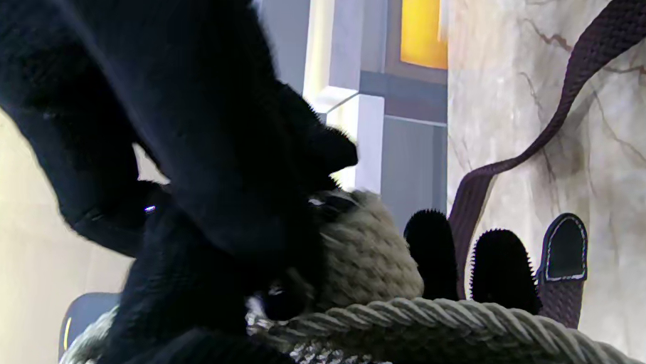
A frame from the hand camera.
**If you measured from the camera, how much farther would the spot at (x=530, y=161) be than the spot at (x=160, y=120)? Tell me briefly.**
Looks like 23.0 cm.

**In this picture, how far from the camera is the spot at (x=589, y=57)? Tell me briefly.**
Depth: 19.8 cm.

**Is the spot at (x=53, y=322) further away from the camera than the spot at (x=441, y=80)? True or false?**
false

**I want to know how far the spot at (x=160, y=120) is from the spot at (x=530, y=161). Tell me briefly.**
Around 29.2 cm.

